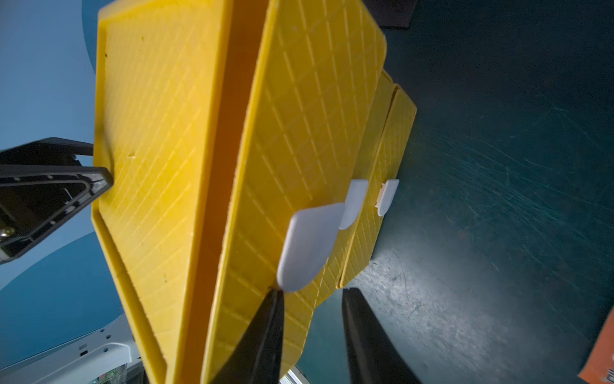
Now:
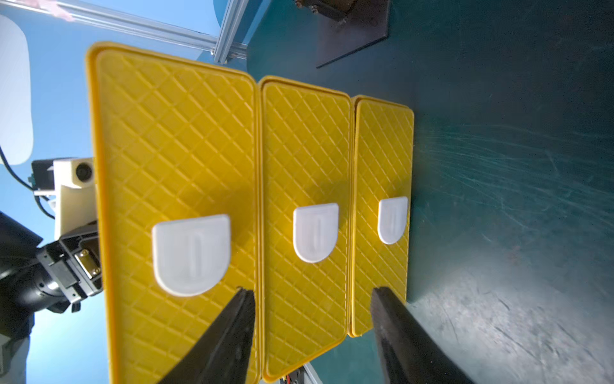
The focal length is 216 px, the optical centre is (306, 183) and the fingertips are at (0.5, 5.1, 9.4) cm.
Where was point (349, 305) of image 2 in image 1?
[343, 264]
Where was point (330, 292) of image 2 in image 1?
[337, 253]
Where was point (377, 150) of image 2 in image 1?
[393, 136]
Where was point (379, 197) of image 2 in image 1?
[383, 177]
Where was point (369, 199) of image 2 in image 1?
[377, 177]
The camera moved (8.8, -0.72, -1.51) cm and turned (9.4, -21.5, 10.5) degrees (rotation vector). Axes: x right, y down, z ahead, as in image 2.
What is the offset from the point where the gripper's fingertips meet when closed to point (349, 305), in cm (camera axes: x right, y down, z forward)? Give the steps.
Same point in image 1: (343, 264)
Lens distortion: small
Corrected for the turn = (343, 264) rotated by (-9.4, 21.5, -10.5) degrees = (468, 308)
Parallax in x = 468 - 349 = 119 px
Pixels from centre = 468 - 306 = 162 px
Depth = (focal length * move right - pixels from centre * move ahead) / parallax = (216 * 8.8 - 162 * (-1.51)) / 119 = (1900.8 - (-244.62)) / 119 = 2145.42 / 119 = 18.0 cm
Right of the camera: about 3.6 cm
Down from the camera: about 9.6 cm
From the fingertips = (right, down, depth) - fingertips = (3.6, 9.6, 18.0) - (0.5, 5.1, 9.4) = (3.1, 4.5, 8.6) cm
Between the fingers? no
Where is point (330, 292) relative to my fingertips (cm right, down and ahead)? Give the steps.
Same point in image 1: (337, 253)
Lens distortion: small
Corrected for the turn = (337, 253) rotated by (-9.4, 21.5, -10.5) degrees = (455, 293)
Parallax in x = 455 - 330 = 125 px
Pixels from centre = 455 - 306 = 149 px
Depth = (focal length * move right - pixels from centre * move ahead) / parallax = (216 * 8.8 - 149 * (-1.51)) / 125 = (1900.8 - (-224.99)) / 125 = 2125.79 / 125 = 17.0 cm
Right of the camera: about 1.9 cm
Down from the camera: about 8.0 cm
From the fingertips = (right, down, depth) - fingertips = (1.9, 8.0, 17.0) - (0.5, 5.1, 9.4) = (1.4, 2.9, 7.6) cm
Between the fingers? no
